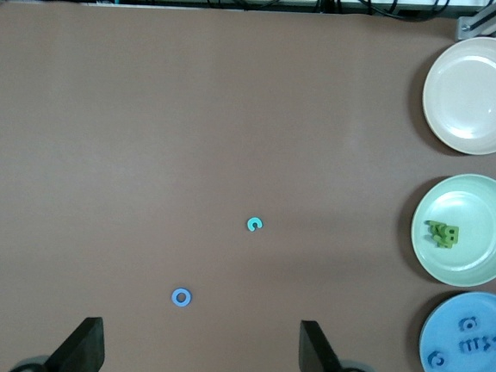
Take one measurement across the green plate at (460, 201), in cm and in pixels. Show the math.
Actual size: about 19.1 cm
Edges: (453, 176), (453, 284)
Size in pixels = 284 - 176 = 108 px
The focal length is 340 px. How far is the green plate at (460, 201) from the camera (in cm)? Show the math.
Distance = focal length * actual size / size in pixels = 340 * 19.1 / 108 = 60.1 cm
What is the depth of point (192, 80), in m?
0.58
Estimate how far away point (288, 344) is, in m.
0.61
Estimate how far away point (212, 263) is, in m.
0.60
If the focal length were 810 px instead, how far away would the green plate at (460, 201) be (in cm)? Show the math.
Distance = focal length * actual size / size in pixels = 810 * 19.1 / 108 = 143.3 cm
